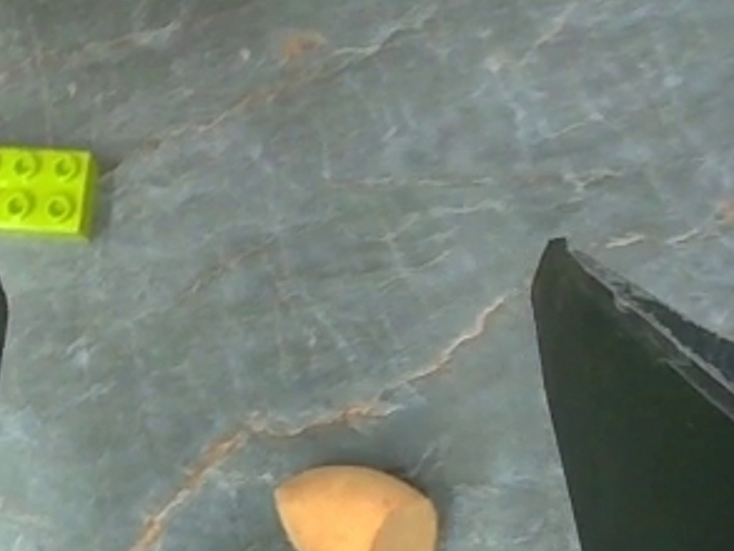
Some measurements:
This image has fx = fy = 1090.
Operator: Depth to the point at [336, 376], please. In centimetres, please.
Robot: 40.8cm
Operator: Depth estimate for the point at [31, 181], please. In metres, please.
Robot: 0.403m
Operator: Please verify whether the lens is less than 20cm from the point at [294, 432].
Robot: no
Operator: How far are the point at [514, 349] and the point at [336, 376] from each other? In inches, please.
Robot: 2.6in
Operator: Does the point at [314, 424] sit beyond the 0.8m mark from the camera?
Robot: no
